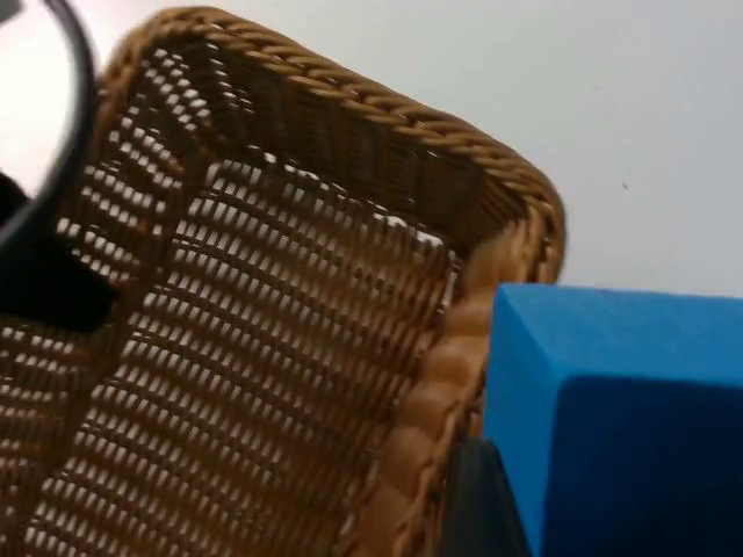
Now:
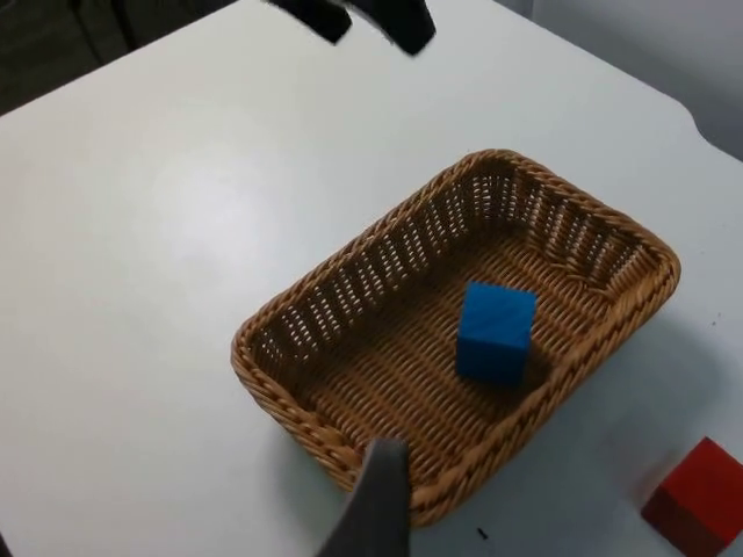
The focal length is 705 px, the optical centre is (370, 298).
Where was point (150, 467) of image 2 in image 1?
out of view
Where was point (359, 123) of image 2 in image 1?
out of view
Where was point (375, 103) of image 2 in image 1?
out of view
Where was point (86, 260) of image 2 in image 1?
out of view
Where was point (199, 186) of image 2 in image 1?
out of view
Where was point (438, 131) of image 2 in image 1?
out of view
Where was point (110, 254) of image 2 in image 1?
out of view
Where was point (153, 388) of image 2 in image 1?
out of view
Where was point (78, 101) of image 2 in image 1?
out of view
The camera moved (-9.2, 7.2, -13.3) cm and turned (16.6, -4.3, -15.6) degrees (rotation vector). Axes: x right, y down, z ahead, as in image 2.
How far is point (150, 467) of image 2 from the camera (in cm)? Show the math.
Same point in image 1: out of view, so can't triangulate
Depth: about 51.2 cm
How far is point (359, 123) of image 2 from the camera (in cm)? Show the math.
Same point in image 1: out of view, so can't triangulate
Depth: about 73.3 cm
